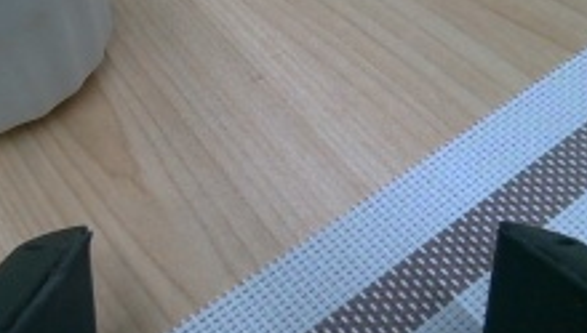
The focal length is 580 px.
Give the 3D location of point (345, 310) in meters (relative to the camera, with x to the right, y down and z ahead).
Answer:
(0.009, 0.027, 0.107)

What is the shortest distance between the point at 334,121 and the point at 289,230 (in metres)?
0.030

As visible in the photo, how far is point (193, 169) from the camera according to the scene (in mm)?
123

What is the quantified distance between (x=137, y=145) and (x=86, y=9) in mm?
30

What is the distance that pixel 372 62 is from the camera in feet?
0.473

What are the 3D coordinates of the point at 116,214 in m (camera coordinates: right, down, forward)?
(-0.036, 0.010, 0.115)

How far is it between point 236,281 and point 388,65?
6.7 cm

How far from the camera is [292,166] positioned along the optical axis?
0.125 metres

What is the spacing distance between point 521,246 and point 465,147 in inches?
2.05

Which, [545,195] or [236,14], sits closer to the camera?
[545,195]

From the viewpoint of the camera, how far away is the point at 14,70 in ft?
0.361

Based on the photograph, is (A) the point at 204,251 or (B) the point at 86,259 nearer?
(B) the point at 86,259

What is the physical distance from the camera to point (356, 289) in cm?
10.9

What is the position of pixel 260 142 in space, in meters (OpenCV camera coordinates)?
(-0.008, -0.005, 0.128)

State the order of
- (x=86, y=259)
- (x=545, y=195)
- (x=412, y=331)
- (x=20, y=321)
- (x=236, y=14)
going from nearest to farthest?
(x=20, y=321) → (x=86, y=259) → (x=412, y=331) → (x=545, y=195) → (x=236, y=14)

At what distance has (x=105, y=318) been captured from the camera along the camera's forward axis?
10.2 cm

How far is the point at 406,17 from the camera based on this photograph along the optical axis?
155 mm

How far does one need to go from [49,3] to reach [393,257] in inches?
3.19

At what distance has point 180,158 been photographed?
0.124 metres

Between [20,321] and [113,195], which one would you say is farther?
[113,195]

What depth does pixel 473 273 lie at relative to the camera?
11.4cm

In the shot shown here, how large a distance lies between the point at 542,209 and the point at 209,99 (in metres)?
0.075

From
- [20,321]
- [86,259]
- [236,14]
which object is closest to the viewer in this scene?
[20,321]
